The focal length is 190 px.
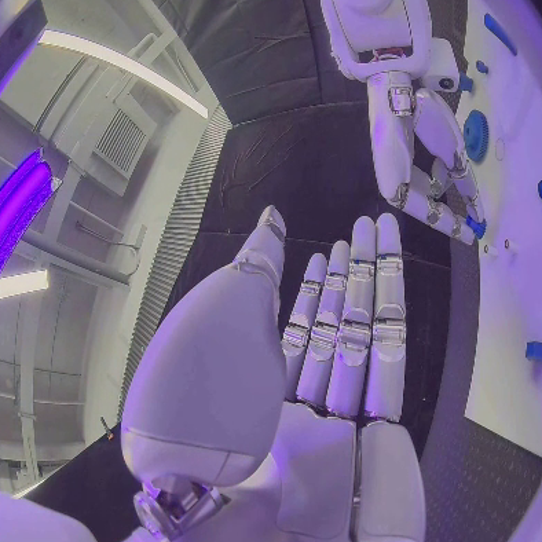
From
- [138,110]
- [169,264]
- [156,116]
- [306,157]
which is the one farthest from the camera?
[156,116]

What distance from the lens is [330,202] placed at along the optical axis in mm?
839

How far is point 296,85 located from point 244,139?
1.522ft

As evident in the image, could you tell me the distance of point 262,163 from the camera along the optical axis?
1063mm

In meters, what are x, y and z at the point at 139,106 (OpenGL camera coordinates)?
(-1.428, 1.536, -1.496)

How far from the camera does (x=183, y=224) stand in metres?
1.25

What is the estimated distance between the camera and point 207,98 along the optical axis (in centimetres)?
184.8

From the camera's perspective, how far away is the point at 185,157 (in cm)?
154.3

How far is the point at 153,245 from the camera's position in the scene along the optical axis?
1345 mm

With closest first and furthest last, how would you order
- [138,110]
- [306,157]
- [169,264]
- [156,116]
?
[306,157]
[169,264]
[138,110]
[156,116]

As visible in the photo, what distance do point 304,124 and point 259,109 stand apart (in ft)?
1.25

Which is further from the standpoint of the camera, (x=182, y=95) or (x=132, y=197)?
(x=132, y=197)

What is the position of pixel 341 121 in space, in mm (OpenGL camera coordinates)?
(433, 724, -968)

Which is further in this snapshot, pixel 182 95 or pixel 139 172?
pixel 139 172

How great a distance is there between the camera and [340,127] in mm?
956

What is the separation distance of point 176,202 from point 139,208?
2.145 feet

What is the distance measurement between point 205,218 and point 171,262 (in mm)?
363

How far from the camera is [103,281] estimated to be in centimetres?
133.6

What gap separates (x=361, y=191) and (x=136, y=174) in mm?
2288

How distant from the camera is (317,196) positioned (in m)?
0.87

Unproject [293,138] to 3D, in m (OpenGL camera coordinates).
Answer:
(0.144, 0.645, -1.037)

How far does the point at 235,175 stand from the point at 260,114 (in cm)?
47.6

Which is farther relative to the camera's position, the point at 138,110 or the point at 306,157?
the point at 138,110
